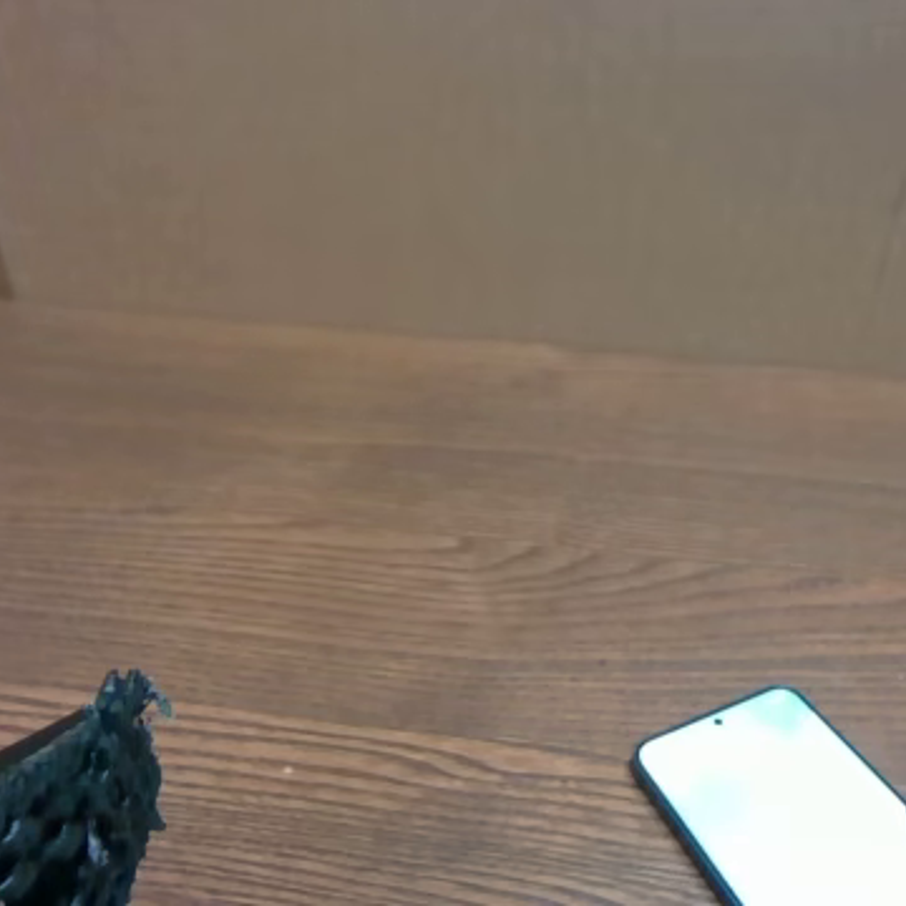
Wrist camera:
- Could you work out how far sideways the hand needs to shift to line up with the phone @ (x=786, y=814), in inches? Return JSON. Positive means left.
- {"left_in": -3.1}
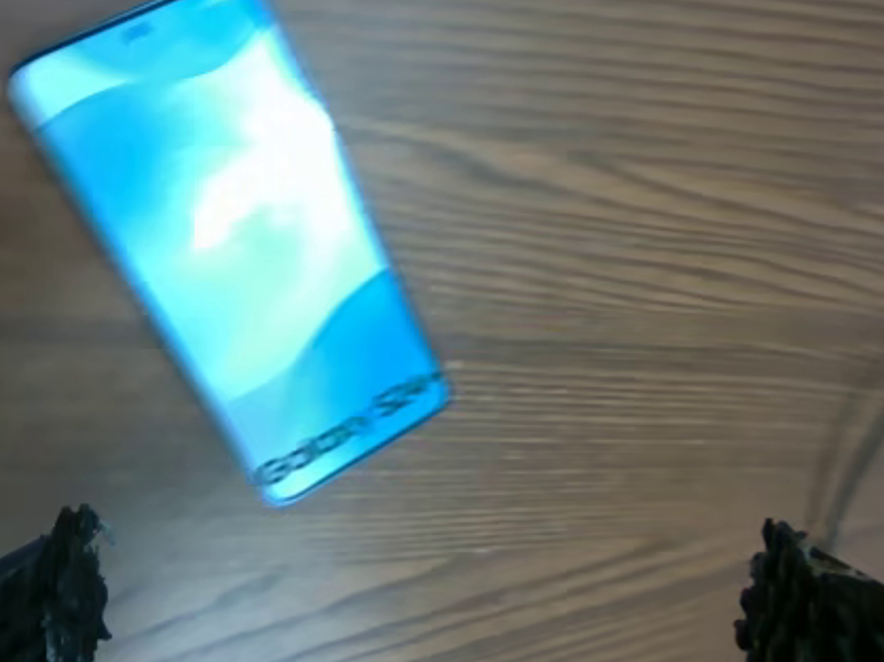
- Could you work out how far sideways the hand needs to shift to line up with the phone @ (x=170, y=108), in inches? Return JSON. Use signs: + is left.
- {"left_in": 3.0}
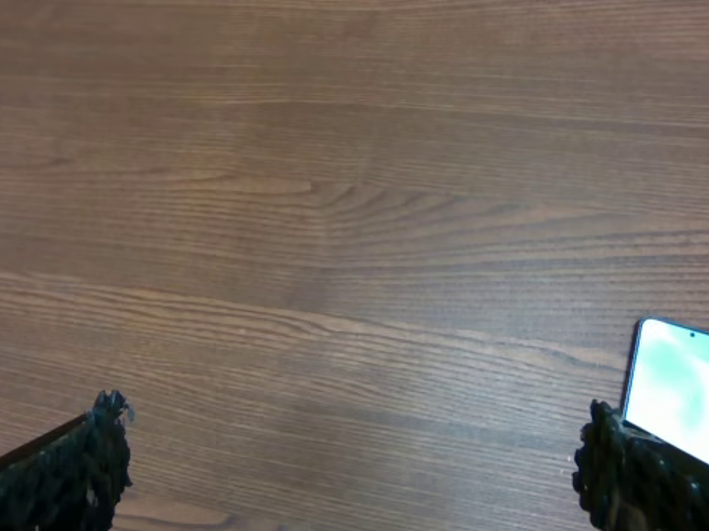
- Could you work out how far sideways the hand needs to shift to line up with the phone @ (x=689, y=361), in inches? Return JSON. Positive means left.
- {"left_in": -9.8}
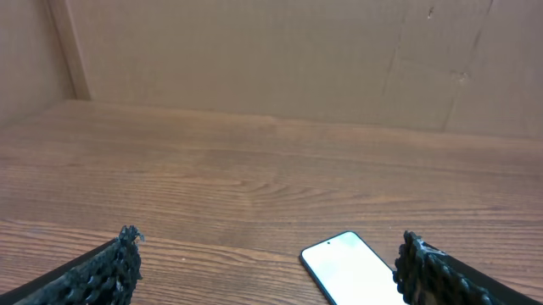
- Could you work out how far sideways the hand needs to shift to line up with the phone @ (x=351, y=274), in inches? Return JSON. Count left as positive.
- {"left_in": -3.1}
